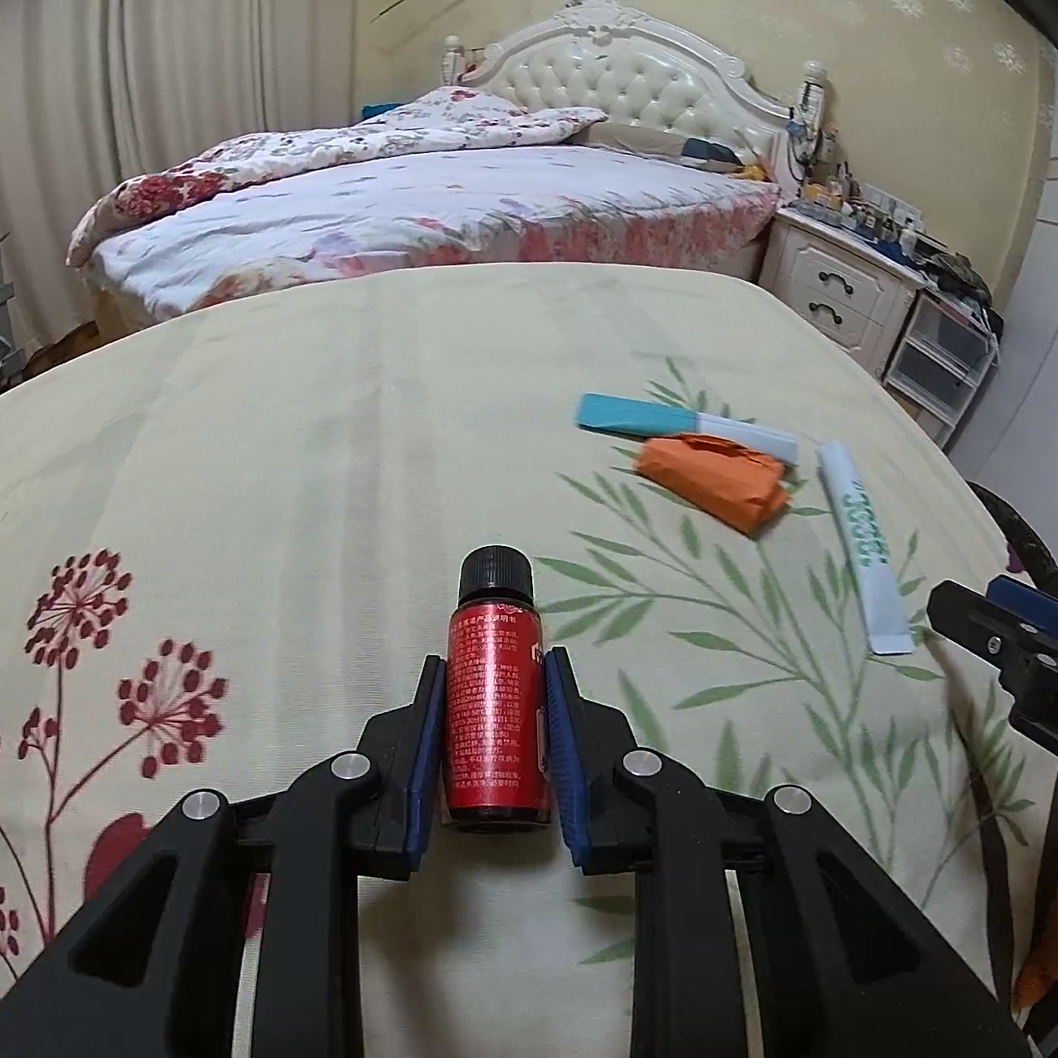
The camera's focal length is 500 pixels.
1. Am I right that the small red bottle @ (496,717) is wider than 1 centimetre?
Yes
2. Give an estimate of the distance between the table @ (325,488) and the orange paper @ (711,480). Measure in cm.
Approximately 13.8 centimetres
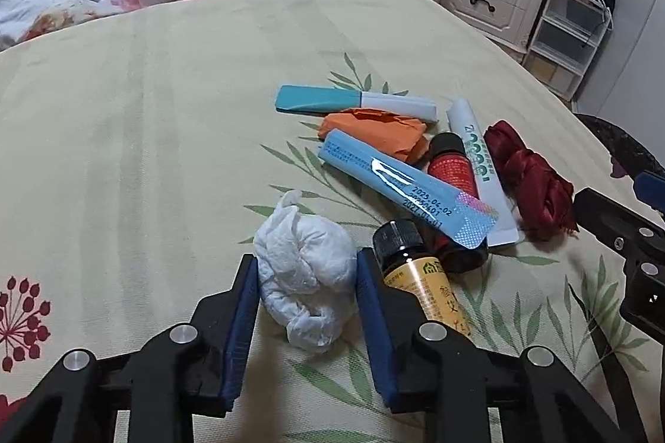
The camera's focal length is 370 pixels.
3. Am I right that the white crumpled tissue @ (304,280) is wider than 1.8 centimetres?
Yes
4. Give an estimate of the distance between the blue tube @ (409,188) and the teal-and-white box @ (349,100). Measure in cm.
Approximately 7.7 centimetres
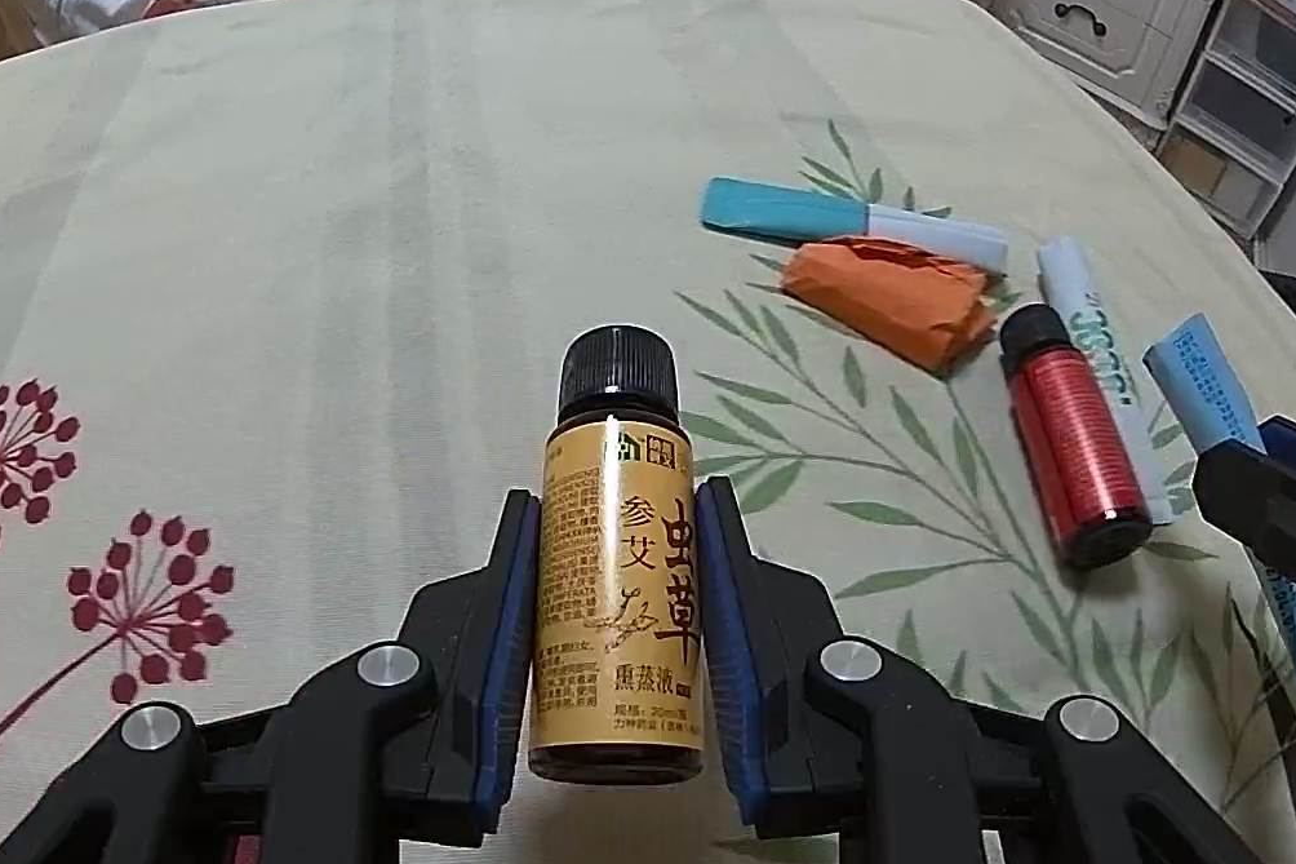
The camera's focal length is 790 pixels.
5. Am I right that the yellow bottle @ (616,588) is wider than 3.4 centimetres?
No
